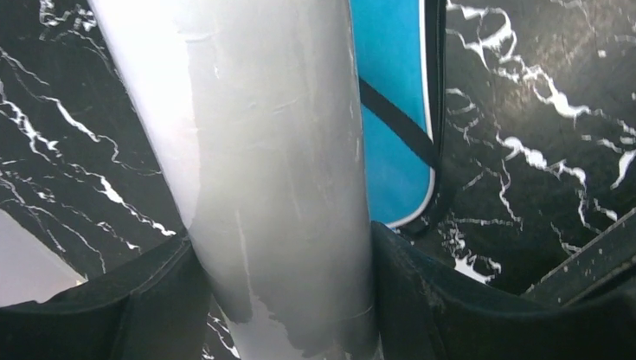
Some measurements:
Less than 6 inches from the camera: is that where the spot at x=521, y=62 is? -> no
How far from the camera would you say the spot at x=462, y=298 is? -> 2.9 inches
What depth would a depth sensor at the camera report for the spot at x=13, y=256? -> 15.4 inches
